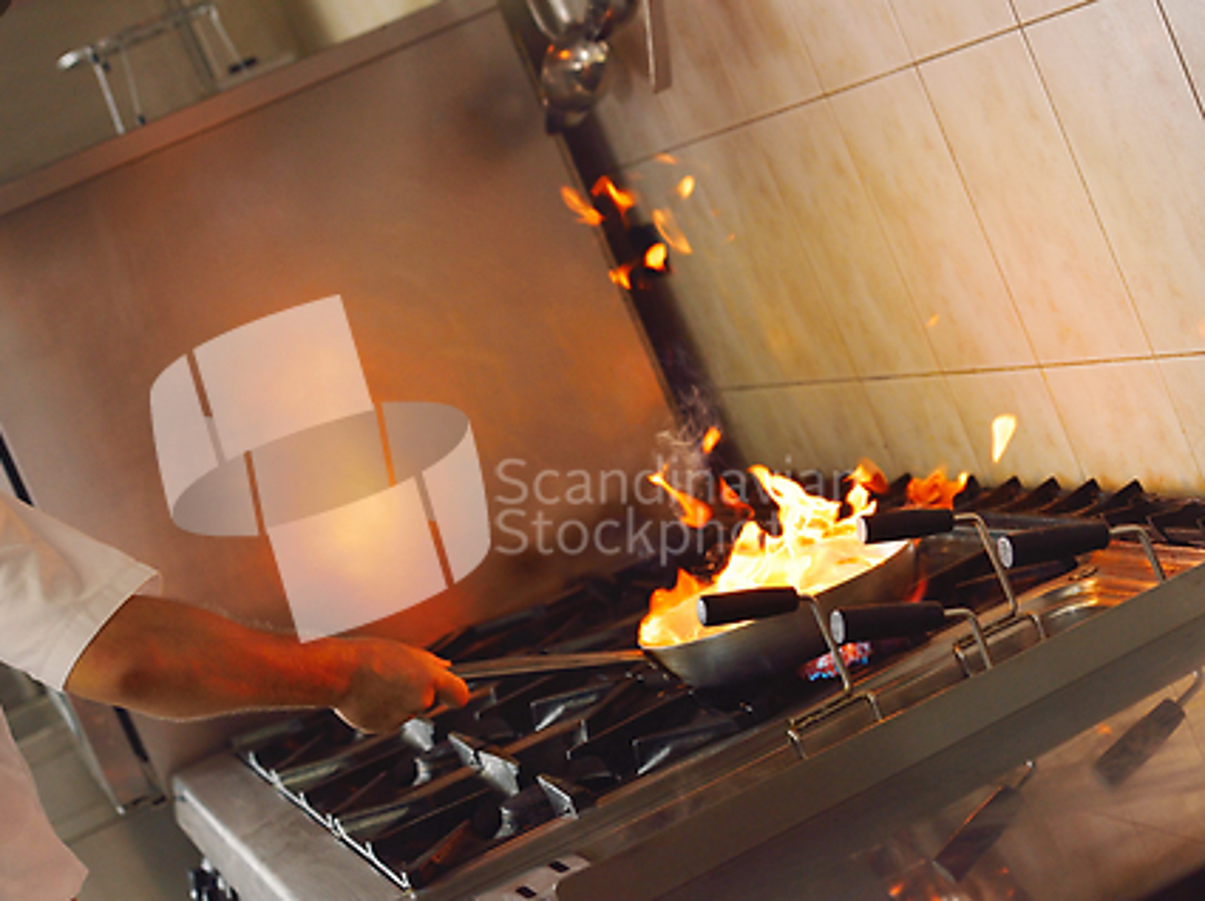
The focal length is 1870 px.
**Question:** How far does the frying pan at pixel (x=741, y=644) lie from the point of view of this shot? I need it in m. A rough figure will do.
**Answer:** 1.7

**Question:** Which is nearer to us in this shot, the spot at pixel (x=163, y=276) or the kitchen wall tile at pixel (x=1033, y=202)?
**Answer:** kitchen wall tile at pixel (x=1033, y=202)

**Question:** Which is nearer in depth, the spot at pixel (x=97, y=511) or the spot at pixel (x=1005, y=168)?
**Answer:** spot at pixel (x=1005, y=168)

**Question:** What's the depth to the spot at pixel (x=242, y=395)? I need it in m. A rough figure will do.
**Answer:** 2.3

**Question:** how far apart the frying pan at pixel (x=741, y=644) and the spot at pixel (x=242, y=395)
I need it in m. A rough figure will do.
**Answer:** 0.8

